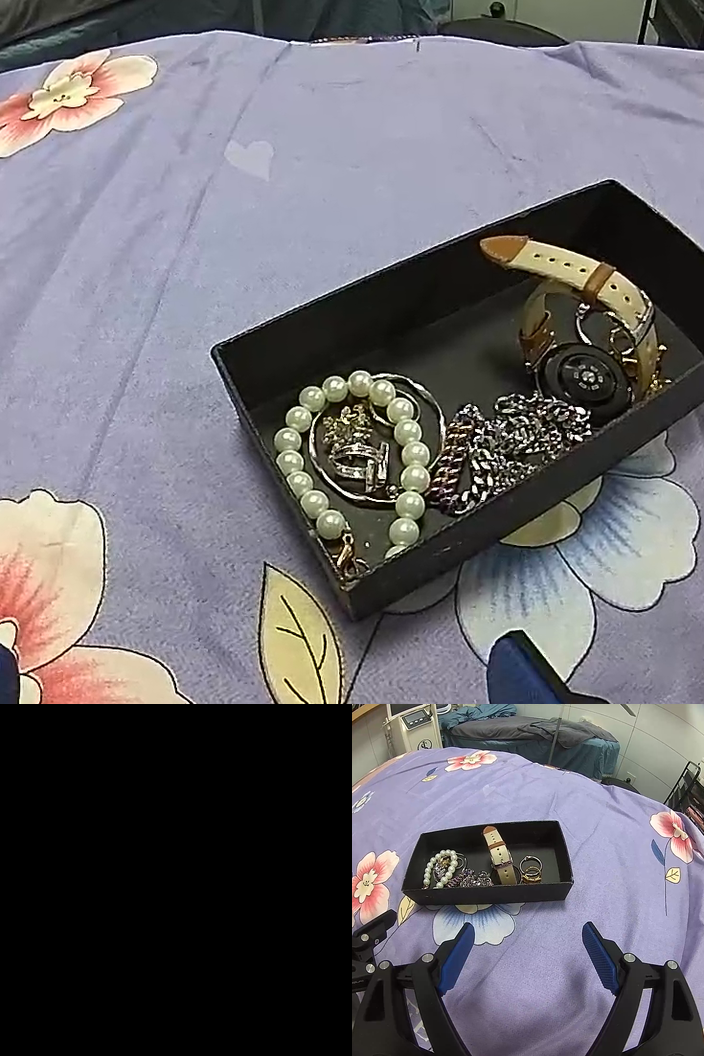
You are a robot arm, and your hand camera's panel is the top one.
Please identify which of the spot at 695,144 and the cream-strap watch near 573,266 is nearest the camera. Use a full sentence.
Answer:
Measured from the camera, the closer of the spot at 695,144 and the cream-strap watch near 573,266 is the cream-strap watch near 573,266.
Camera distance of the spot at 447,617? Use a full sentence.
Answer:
Relative to the camera, the spot at 447,617 sits at a depth of 16.9 cm.
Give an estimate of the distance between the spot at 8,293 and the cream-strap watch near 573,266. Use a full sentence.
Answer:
The spot at 8,293 and the cream-strap watch near 573,266 sit about 26.2 cm from each other.
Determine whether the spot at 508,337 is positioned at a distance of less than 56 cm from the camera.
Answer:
Yes.
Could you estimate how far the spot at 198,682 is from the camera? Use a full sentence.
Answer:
Along the camera's viewing axis, the spot at 198,682 is 15.3 cm out.
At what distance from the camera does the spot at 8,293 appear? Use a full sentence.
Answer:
In camera coordinates, the spot at 8,293 has a depth of 26.8 cm.
